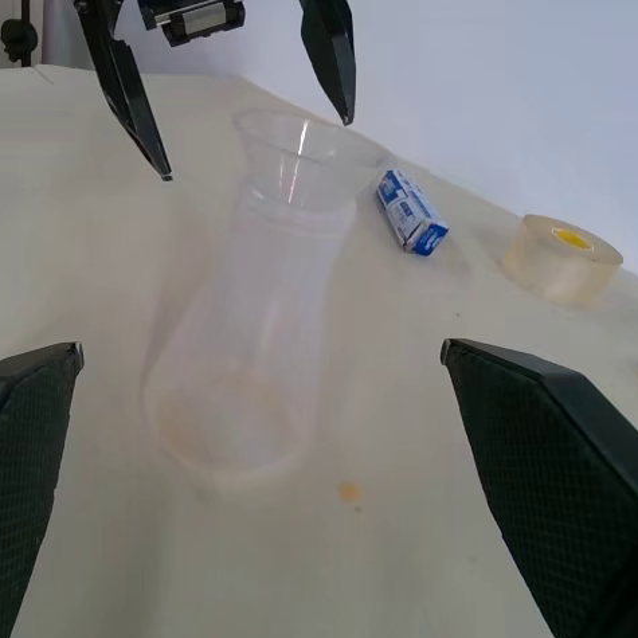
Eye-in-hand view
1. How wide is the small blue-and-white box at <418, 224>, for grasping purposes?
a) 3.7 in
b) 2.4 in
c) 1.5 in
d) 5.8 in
c
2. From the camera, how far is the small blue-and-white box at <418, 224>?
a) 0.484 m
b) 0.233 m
a
